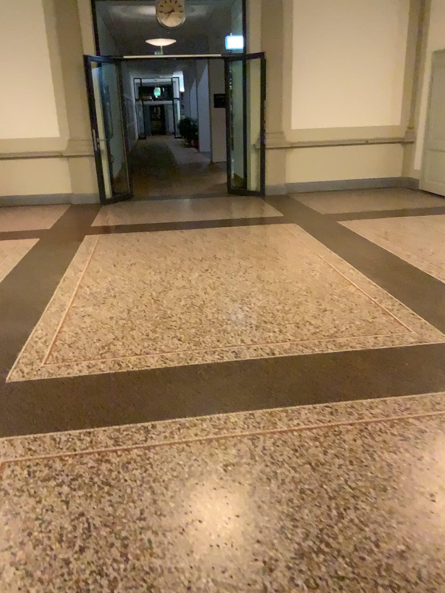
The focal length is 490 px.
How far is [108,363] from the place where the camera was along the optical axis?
298 centimetres

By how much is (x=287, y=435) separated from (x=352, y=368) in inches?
29.8

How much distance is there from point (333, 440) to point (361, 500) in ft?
1.21

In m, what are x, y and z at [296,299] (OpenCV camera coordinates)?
(0.59, 0.07, 3.88)

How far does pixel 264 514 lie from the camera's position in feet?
6.00

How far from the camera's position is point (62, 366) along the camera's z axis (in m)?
2.95

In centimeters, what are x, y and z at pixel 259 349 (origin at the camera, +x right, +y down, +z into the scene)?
(24, 37, 309)

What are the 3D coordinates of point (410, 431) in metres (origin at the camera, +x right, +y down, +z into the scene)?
(0.87, 0.65, 2.27)

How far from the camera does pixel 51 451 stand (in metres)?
2.20

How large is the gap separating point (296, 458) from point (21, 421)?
134 cm

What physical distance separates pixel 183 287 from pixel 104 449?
214cm

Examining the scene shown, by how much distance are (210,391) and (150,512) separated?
2.84ft

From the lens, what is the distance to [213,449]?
2184 mm

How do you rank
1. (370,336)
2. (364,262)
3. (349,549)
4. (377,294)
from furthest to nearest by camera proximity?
(364,262) > (377,294) > (370,336) > (349,549)

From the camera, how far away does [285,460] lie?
210 centimetres

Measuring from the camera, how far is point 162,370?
9.48 feet

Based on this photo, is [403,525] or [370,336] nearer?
[403,525]

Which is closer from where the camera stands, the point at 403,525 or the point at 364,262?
the point at 403,525

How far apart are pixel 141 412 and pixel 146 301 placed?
1555mm

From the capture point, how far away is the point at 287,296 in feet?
12.9

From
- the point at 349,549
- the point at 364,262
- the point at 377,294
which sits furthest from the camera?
the point at 364,262

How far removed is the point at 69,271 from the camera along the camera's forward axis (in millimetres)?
4691
